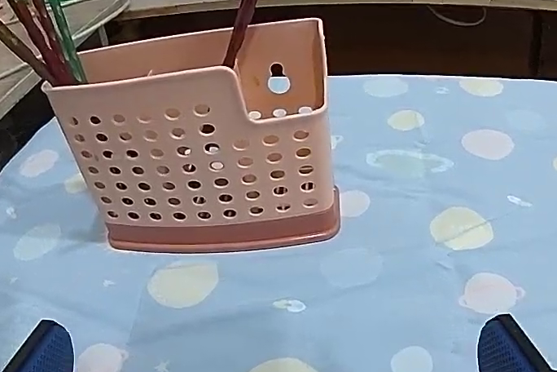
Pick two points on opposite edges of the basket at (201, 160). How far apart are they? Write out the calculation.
True size ~ 15.9 cm
Edge pixels: (180, 34), (206, 251)
Apparent size = sqrt((206 - 180)**2 + (251 - 34)**2) = 219 px
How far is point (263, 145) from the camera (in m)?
0.317
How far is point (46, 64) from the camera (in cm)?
30.4
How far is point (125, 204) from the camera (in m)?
0.361
